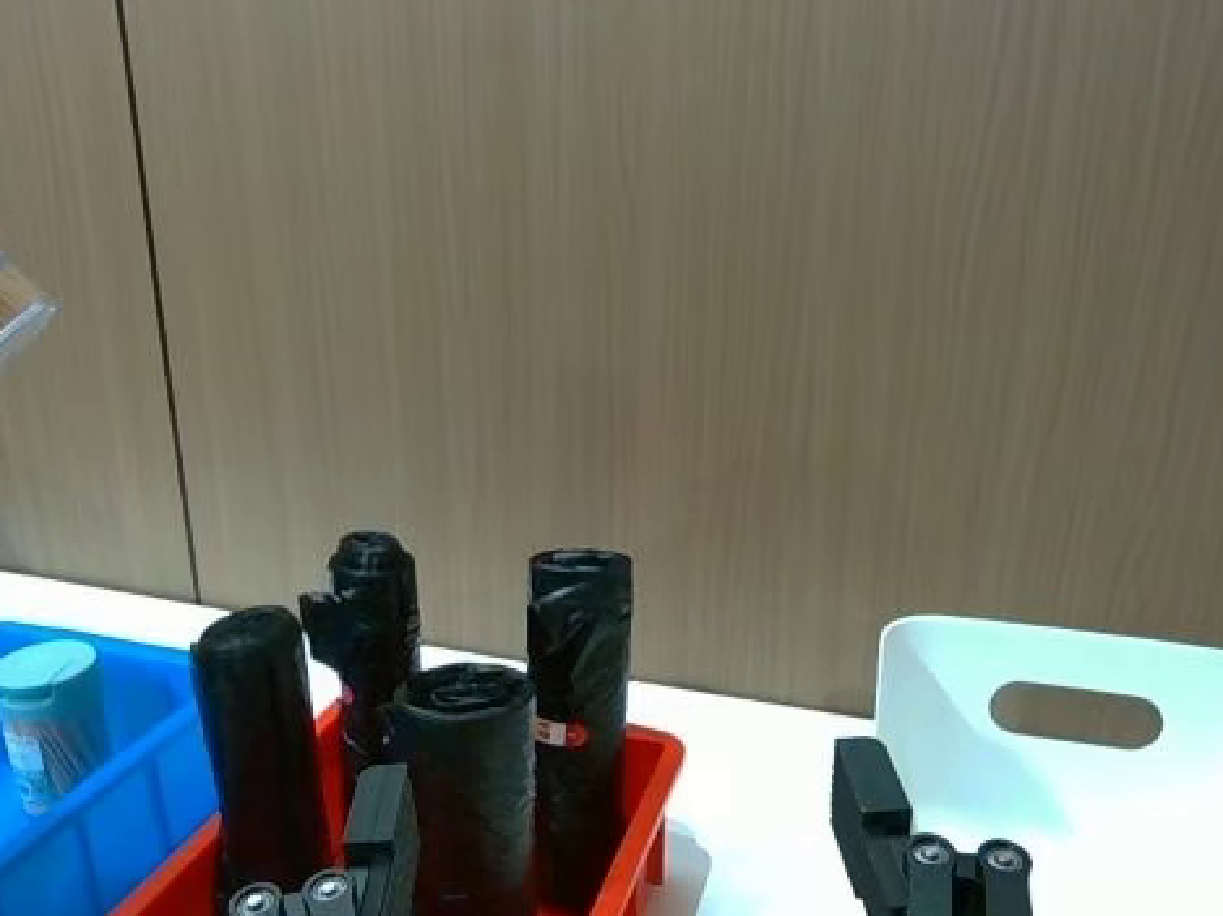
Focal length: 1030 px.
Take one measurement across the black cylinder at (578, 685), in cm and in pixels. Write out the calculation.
Actual size ≈ 16.5 cm
Endpoints: (578, 551), (578, 912)
Apparent size = 912 − 551 = 361 px
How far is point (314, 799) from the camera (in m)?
0.396
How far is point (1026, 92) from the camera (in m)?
0.501
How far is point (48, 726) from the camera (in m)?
0.491
